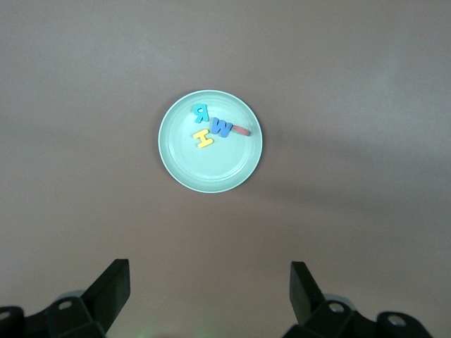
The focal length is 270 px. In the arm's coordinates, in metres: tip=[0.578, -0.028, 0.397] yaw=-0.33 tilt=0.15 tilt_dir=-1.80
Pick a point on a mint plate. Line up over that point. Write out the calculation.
Mint plate: pixel (211, 173)
Spot straight below the gripper: (219, 157)
Error right in the image ≈ -0.017 m
Error up in the image ≈ -0.034 m
Image right, in the arm's axes = (cos(yaw), sin(yaw)) = (cos(-0.33), sin(-0.33)) = (0.946, -0.324)
Image up, in the arm's axes = (-sin(yaw), cos(yaw)) = (0.324, 0.946)
Move = error right · image right + error up · image up = -0.017 · (0.946, -0.324) + (-0.034) · (0.324, 0.946) = (-0.027, -0.027) m
Goal = tip + move = (0.578, -0.028) + (-0.027, -0.027) = (0.551, -0.055) m
Length of the move = √((-0.027)² + (-0.027)²) = 0.038 m
Already lined up (within 0.02 m)? 0.038 ≥ 0.02, so no
